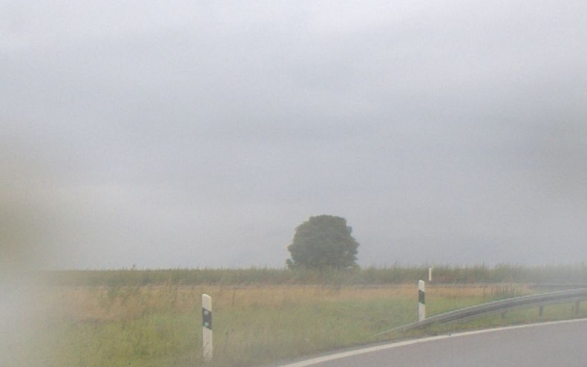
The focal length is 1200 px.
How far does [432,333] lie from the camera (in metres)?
23.4

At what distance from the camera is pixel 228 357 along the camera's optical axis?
55.2 feet

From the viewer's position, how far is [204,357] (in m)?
16.7

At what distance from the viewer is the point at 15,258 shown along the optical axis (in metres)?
55.8

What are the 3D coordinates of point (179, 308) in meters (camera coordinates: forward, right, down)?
(30.08, -2.89, 3.01)

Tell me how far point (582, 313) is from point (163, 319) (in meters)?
11.4

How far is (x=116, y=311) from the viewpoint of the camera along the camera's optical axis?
92.0 ft

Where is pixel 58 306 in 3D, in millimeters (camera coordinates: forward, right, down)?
(26697, -5284, 2634)

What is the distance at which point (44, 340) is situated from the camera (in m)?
19.5

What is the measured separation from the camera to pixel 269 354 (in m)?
18.3

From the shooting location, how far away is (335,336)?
21.2 meters

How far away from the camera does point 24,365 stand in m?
16.8

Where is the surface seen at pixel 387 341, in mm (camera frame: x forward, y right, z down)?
(21452, 1691, 2706)
